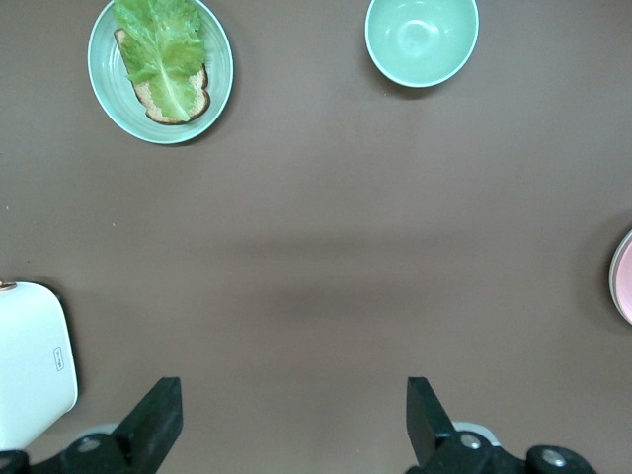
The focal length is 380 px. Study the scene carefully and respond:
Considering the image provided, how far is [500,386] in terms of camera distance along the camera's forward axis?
599mm

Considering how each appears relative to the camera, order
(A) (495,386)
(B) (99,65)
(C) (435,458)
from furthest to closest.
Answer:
(A) (495,386)
(B) (99,65)
(C) (435,458)

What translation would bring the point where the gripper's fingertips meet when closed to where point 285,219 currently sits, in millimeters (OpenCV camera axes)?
(-38, -94, 397)

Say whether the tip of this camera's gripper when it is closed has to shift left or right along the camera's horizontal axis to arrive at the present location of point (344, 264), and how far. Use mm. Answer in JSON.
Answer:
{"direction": "right", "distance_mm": 47}

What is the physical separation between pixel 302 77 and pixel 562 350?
1.829ft

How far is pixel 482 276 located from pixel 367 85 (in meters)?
0.319

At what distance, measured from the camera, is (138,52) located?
501 mm

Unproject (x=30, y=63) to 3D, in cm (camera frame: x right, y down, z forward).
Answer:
(-40.7, -25.0, 53.5)

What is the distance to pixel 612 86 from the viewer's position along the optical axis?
0.498 m

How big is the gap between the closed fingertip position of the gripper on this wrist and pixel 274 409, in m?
0.520

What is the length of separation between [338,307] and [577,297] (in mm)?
354

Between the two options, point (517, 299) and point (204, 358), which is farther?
point (204, 358)

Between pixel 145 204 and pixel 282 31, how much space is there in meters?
0.315

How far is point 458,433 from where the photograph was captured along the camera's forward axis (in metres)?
0.108

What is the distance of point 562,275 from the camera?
1.823 feet

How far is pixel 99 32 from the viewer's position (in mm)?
505

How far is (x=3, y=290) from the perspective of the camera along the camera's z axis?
56.1 centimetres

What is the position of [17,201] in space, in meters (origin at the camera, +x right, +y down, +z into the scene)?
(-0.462, -0.060, 0.580)

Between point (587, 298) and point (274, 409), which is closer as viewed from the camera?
point (587, 298)

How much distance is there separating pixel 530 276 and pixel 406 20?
15.59 inches

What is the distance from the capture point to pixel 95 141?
55.3 centimetres

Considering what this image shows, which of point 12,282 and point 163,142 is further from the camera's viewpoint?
point 12,282

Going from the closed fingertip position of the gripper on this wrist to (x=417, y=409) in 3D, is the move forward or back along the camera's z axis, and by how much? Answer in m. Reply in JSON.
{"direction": "back", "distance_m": 0.032}

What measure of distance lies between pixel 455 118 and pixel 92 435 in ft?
1.737

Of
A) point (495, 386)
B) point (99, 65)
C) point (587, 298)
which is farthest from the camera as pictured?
point (495, 386)

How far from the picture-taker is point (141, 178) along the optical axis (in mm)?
561

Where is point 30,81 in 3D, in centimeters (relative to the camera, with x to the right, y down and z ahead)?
(-41.1, -22.7, 54.0)
